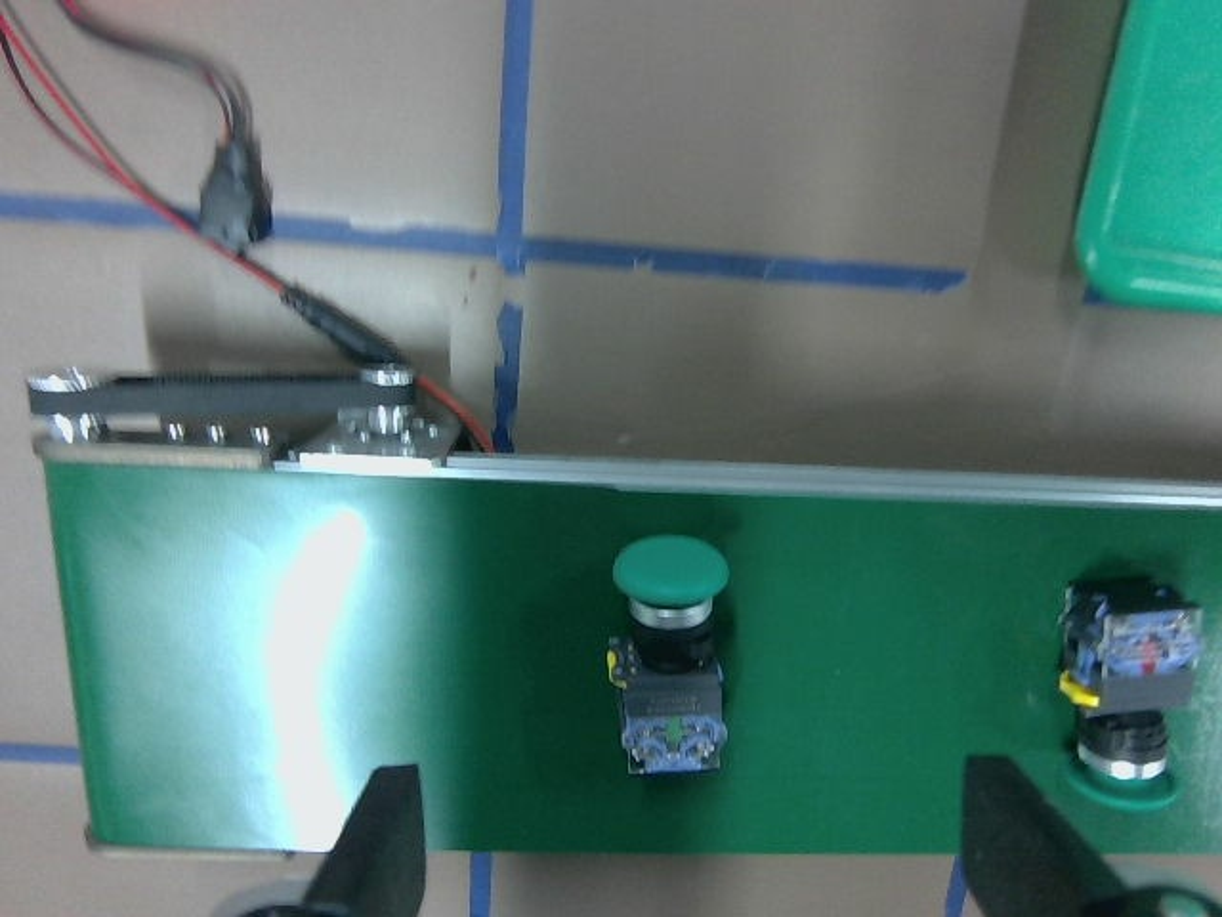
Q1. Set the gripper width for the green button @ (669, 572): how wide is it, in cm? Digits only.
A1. 2.4

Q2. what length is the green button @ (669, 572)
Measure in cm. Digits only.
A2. 3.9

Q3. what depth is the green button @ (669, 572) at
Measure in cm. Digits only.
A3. 30.3

